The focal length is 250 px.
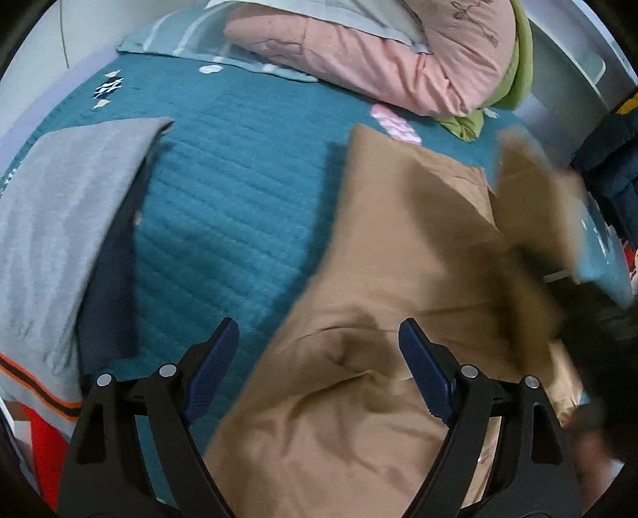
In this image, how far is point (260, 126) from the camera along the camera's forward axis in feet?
0.80

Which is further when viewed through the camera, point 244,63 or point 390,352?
point 244,63

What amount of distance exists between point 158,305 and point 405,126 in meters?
0.37

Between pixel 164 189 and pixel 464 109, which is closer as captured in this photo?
pixel 164 189

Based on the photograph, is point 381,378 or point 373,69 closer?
point 381,378

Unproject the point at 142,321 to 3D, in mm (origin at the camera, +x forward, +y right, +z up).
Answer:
(144, -132, -47)

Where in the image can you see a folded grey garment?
[60, 223]

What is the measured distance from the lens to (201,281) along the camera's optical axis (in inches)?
6.57

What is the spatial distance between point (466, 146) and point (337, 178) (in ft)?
0.91

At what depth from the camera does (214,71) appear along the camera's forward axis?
0.28m

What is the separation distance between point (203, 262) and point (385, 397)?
0.524 feet

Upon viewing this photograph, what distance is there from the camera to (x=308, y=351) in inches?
5.20

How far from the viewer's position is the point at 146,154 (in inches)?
5.84

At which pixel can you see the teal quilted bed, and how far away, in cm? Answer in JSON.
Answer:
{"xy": [223, 207], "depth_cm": 19.4}

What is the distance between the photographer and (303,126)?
0.26 metres

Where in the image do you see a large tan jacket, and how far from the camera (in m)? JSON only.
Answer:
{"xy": [399, 247], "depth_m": 0.172}

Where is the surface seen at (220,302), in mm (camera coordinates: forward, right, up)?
(165, -71, -31)

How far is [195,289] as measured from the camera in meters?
0.16

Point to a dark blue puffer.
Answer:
(614,159)

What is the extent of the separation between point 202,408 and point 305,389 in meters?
0.07

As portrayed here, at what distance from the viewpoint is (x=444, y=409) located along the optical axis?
2.49 inches

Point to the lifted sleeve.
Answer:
(534,207)
